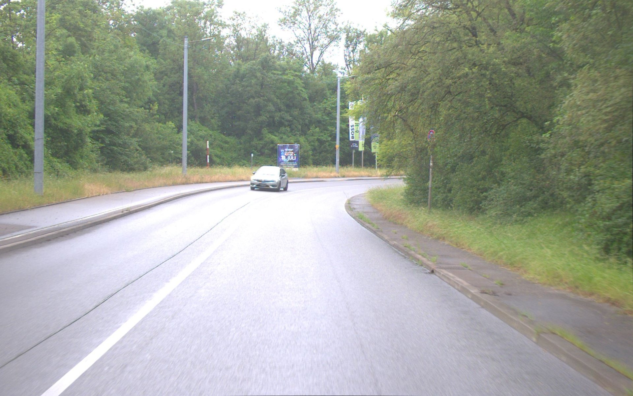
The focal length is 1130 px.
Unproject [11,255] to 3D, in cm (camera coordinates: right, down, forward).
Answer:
(-531, 108, 1981)

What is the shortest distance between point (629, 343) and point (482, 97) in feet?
60.2

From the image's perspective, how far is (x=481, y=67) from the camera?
1127 inches

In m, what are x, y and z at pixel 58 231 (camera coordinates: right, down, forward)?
(-5.58, 0.81, 24.67)

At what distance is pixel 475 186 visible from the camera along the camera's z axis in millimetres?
35374

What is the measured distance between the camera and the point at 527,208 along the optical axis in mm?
29548

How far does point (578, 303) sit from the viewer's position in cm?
1370

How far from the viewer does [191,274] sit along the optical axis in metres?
17.5

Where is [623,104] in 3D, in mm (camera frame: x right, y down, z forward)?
(4862, -1394, 17746)

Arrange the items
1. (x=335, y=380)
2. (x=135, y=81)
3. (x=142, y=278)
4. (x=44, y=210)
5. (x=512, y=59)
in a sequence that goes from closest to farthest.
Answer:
1. (x=335, y=380)
2. (x=142, y=278)
3. (x=512, y=59)
4. (x=44, y=210)
5. (x=135, y=81)

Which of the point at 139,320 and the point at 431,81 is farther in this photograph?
the point at 431,81

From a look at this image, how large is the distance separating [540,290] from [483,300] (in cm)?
150

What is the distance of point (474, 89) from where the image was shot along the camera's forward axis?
93.3 ft

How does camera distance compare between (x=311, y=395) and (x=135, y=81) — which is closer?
(x=311, y=395)

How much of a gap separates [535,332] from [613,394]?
113 inches

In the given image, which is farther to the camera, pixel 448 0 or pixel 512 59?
pixel 448 0

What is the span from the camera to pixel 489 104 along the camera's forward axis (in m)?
28.3

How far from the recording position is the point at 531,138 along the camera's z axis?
106 ft

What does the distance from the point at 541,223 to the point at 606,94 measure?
9.47 meters

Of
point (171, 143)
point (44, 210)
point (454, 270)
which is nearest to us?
point (454, 270)

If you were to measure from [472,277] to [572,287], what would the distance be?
2.05 metres

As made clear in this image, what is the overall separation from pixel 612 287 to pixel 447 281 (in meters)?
3.94

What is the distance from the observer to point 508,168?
34.1m
